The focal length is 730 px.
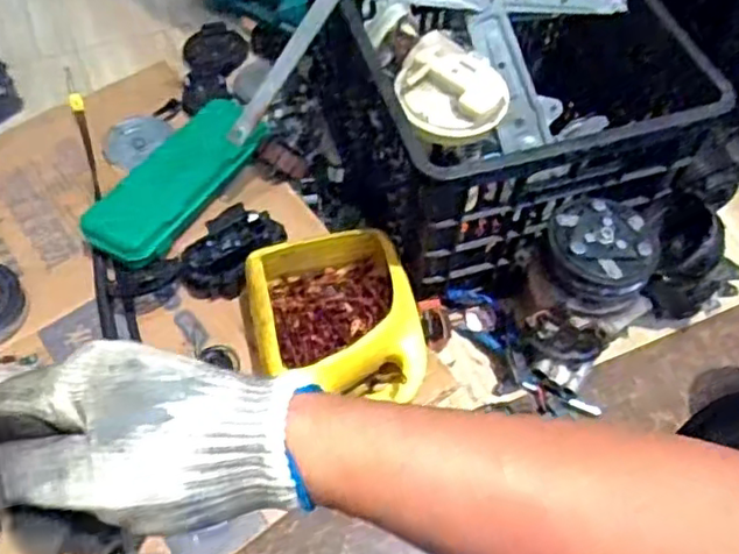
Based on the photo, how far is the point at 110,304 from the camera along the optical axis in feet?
2.976

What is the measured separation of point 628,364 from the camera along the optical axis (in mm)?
890

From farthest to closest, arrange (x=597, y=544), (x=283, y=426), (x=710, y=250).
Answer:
(x=710, y=250) > (x=283, y=426) > (x=597, y=544)

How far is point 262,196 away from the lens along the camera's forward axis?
0.976m

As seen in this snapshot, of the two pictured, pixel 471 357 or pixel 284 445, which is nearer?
pixel 284 445

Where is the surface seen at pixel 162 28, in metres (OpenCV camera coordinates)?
(-0.346, -0.416, 1.224)

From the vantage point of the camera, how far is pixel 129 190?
94.4 centimetres

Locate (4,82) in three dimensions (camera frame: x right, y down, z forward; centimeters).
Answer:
(-53.2, -28.4, 106.6)

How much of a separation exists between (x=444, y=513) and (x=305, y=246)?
2.100 ft

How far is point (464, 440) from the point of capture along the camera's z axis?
27.6cm

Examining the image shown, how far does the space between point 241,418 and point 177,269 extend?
0.648 m

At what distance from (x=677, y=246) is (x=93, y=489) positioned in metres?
0.716

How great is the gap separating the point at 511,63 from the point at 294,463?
66.8cm

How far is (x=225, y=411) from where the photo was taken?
0.908ft

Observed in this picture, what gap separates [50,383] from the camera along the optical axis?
0.921 ft

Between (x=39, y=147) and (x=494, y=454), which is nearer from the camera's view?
(x=494, y=454)

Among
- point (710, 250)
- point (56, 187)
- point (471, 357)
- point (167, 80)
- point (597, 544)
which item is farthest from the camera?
point (167, 80)

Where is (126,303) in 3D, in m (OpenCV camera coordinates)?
(-0.298, 0.032, 0.898)

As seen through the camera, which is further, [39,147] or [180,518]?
[39,147]

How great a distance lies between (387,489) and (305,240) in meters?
0.634

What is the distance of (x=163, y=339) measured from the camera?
34.86 inches

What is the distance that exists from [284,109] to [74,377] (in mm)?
816

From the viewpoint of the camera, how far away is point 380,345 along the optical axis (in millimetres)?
800
